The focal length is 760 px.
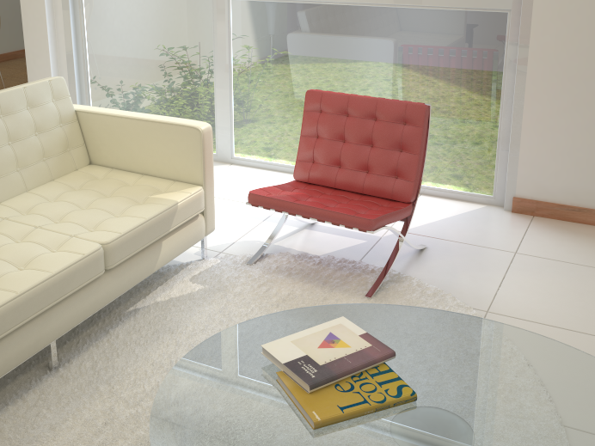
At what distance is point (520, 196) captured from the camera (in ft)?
15.2

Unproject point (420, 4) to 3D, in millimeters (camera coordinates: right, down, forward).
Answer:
(738, -1310, 4510)

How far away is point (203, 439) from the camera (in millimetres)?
2073

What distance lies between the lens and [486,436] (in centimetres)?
211

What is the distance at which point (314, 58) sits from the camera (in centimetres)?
494

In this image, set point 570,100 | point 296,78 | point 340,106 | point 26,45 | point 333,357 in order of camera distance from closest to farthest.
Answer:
point 333,357 < point 340,106 < point 570,100 < point 296,78 < point 26,45

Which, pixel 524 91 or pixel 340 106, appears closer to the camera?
pixel 340 106

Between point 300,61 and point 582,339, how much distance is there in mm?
2542

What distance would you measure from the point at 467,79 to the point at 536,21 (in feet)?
1.76

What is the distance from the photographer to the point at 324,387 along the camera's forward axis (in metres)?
2.25

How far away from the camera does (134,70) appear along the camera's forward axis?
18.4ft

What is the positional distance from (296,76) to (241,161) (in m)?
0.79

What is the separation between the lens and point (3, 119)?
3.56 meters

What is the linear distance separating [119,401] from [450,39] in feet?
9.46

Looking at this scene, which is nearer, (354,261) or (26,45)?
(354,261)

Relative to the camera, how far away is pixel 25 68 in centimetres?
885

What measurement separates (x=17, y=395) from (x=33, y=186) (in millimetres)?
1175

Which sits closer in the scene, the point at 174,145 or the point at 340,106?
the point at 174,145

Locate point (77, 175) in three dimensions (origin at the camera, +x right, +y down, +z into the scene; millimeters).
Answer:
(-1134, -242, 3873)

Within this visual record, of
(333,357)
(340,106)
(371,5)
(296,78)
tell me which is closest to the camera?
(333,357)

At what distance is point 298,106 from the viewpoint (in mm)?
5111

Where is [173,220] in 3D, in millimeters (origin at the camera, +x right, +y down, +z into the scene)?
(-581, -12, 3551)

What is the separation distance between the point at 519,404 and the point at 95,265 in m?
1.70
